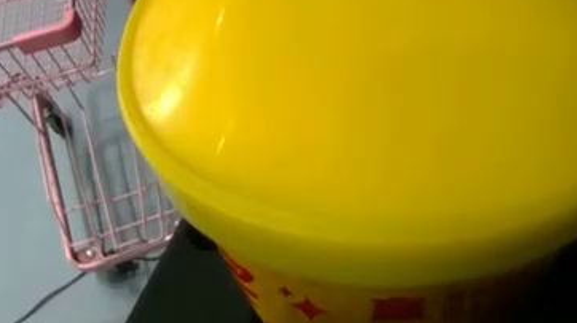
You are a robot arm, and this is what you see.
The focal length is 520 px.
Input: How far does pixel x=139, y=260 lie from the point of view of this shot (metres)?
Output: 1.35 m
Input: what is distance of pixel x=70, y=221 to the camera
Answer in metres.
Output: 1.45 m
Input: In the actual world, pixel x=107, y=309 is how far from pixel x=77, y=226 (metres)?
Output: 0.25 m
